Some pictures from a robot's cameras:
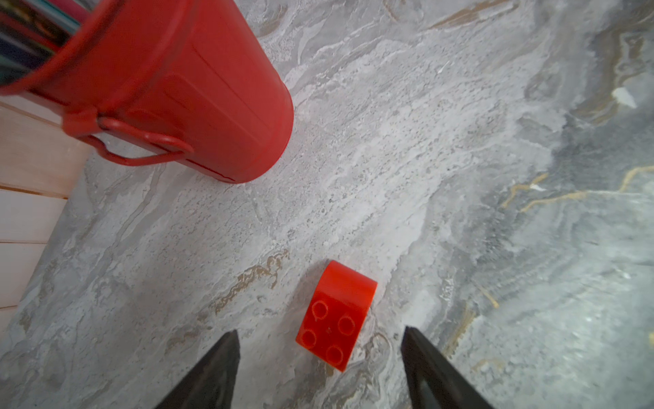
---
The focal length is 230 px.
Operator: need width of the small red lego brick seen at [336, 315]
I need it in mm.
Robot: 31 mm
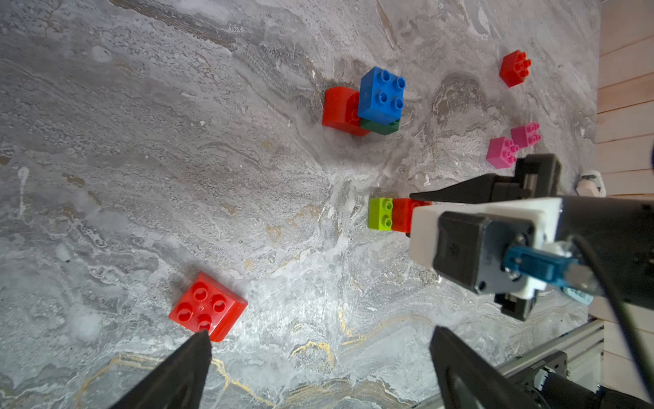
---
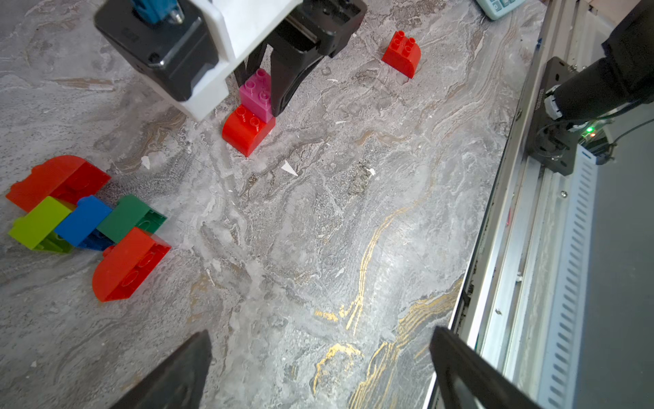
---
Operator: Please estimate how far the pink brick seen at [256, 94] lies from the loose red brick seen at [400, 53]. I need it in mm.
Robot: 201 mm
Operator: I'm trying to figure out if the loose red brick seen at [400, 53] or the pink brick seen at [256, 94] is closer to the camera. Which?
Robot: The pink brick
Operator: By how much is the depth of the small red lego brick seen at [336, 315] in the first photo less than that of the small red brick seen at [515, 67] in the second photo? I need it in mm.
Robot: 200 mm
